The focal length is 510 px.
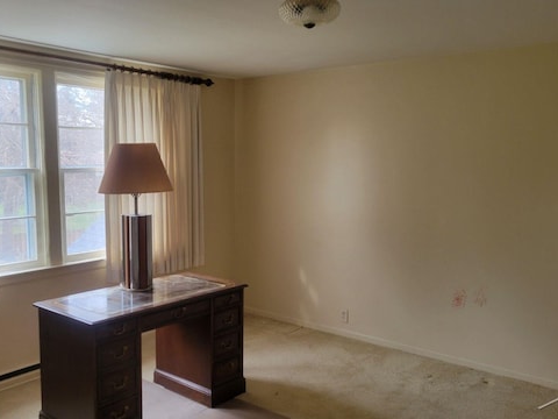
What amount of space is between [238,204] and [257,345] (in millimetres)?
1499

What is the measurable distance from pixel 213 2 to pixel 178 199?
2.19 metres

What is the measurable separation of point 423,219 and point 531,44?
4.59ft

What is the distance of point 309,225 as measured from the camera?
4.61m

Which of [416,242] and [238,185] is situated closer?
[416,242]

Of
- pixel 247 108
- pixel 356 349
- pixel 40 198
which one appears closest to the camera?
pixel 40 198

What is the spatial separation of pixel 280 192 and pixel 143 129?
1424 millimetres

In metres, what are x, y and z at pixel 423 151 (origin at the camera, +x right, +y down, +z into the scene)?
(1.11, -0.44, 3.95)

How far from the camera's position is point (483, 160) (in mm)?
3702

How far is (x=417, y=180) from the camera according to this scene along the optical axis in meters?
3.99

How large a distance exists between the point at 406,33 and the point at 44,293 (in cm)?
299

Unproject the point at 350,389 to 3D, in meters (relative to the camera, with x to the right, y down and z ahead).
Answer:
(0.48, 1.20, 3.42)

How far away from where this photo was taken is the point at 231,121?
5002 millimetres

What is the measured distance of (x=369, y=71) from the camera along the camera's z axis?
415cm

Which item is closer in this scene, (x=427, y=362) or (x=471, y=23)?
(x=471, y=23)

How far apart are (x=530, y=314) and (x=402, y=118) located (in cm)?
169

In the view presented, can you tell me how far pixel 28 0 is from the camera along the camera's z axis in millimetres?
2381

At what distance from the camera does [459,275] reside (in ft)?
12.6

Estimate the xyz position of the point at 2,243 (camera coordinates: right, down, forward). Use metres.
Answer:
(-1.87, 0.23, 3.34)

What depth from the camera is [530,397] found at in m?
3.37

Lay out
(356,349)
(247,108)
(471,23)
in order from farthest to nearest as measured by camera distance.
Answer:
1. (247,108)
2. (356,349)
3. (471,23)

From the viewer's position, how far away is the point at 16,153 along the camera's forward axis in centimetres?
338

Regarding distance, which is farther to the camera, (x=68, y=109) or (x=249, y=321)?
(x=249, y=321)
